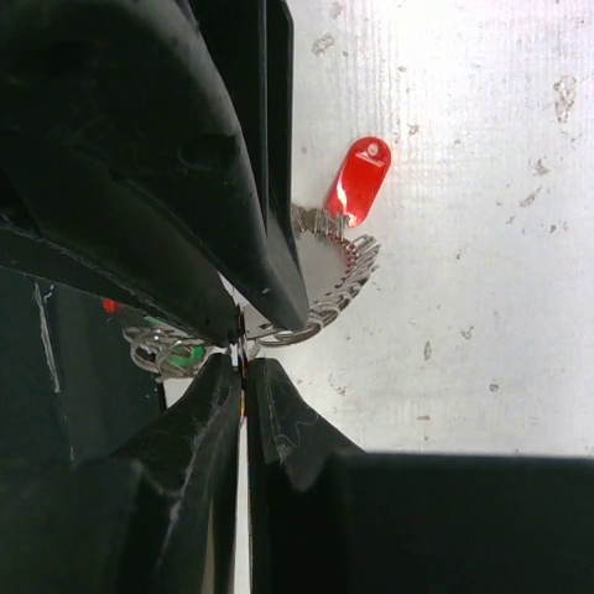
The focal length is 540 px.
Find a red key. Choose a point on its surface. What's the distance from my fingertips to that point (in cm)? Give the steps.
Where the fingertips would meet: pixel (242, 362), depth ≈ 14.9 cm
Red key: pixel (368, 160), depth ≈ 27.9 cm
Ahead = object depth - fingertip depth = 27.9 - 14.9 = 13.0 cm
Right of the fingertips ≈ 6.2 cm
Down from the fingertips ≈ -8.9 cm
Total distance = √(ahead² + right² + down²) = √(13.0² + 6.2² + (-8.9)²) = 16.9 cm
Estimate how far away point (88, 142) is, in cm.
6.4
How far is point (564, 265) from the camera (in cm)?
28.8
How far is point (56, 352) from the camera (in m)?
0.328
